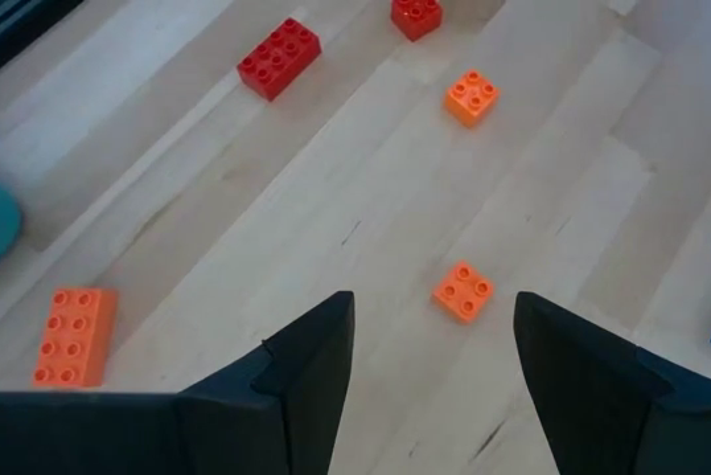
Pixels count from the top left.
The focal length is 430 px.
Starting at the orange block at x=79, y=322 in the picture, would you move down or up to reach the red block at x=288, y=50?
up
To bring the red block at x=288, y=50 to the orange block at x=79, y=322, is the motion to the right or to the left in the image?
left
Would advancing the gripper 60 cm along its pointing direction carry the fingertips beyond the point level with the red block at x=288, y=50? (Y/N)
Y.
